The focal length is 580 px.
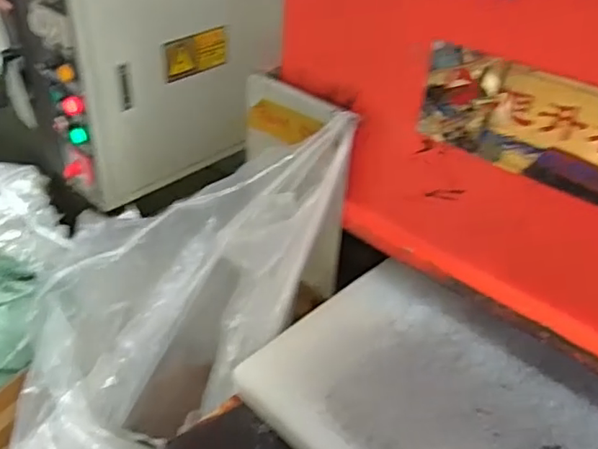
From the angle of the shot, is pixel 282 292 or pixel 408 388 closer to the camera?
pixel 408 388

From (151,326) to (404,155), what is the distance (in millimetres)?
370

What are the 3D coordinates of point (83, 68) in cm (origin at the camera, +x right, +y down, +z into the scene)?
(-36.3, -26.2, 94.2)

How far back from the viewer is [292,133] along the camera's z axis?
0.74m

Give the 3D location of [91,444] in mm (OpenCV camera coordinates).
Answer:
(-257, 270, 695)

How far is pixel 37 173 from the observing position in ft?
4.44

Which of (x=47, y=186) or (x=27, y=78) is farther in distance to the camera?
(x=47, y=186)

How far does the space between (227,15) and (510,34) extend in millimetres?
708

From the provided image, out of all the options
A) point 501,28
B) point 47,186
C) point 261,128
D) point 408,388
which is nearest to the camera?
point 501,28

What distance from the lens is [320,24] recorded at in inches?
25.99

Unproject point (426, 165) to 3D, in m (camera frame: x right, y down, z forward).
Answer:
(0.142, -0.066, 0.656)

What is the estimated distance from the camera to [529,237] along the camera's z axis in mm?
610

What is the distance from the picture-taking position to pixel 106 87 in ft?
3.23

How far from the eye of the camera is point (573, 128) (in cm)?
52.9

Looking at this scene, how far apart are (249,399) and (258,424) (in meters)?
0.03

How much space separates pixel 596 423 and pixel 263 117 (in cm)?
51.8

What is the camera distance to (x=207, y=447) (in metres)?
0.57

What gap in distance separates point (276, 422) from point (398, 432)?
4.91 inches

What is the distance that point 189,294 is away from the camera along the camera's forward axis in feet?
2.27

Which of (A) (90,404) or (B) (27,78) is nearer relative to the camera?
(A) (90,404)

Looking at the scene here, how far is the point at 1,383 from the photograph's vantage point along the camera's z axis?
111.6 cm

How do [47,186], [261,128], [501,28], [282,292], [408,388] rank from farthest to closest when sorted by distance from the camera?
[47,186] > [261,128] > [282,292] > [408,388] > [501,28]

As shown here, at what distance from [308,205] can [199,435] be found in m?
0.28
